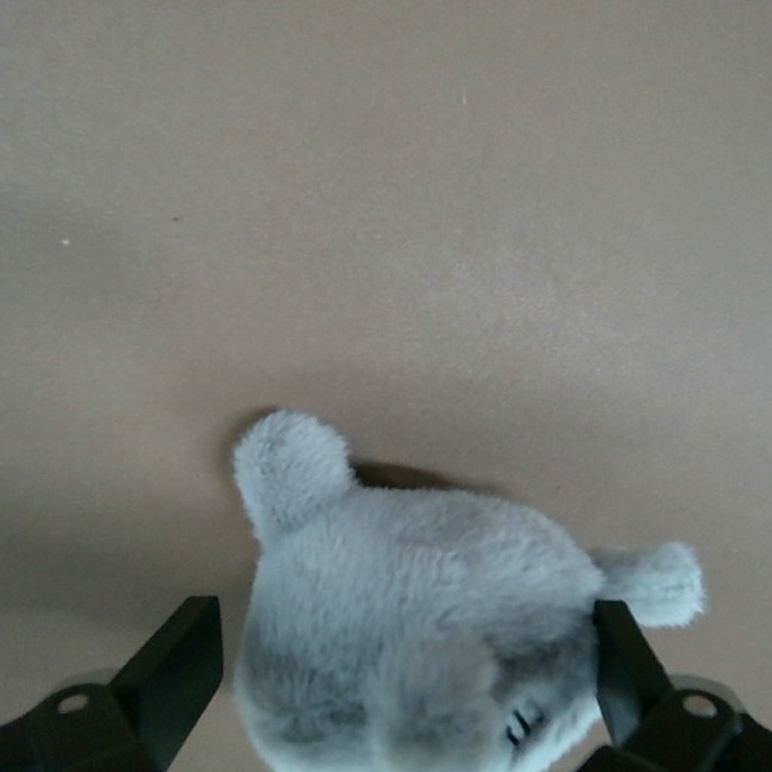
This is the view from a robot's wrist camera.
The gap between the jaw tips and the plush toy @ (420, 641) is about 1.2 inches.
